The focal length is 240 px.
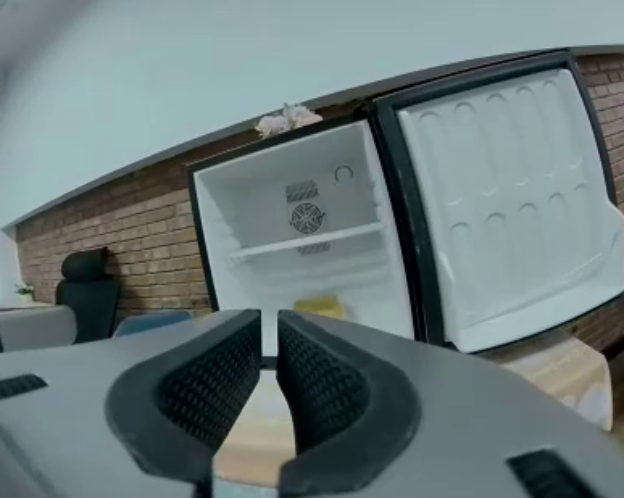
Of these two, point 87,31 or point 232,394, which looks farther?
point 87,31

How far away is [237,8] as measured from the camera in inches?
25.99

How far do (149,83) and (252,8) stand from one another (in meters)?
0.572

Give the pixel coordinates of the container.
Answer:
[321,308]

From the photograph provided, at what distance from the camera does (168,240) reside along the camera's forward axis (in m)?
1.024

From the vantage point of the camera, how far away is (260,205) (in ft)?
2.299

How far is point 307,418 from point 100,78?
161.5 cm

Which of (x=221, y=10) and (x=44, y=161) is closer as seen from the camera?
(x=221, y=10)

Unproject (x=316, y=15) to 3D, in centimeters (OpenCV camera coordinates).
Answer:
(5.5, -84.4, 64.4)

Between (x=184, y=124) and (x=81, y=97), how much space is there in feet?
2.837

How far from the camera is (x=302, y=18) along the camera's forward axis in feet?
2.140

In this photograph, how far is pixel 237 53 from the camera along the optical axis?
705mm

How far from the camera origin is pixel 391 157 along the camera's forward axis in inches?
14.75

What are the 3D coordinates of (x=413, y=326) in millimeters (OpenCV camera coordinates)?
(197, 153, 474)

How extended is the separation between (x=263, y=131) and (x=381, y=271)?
0.483 m

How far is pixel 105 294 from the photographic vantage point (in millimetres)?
944

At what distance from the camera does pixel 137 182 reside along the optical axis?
1002 millimetres

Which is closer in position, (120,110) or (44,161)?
(120,110)
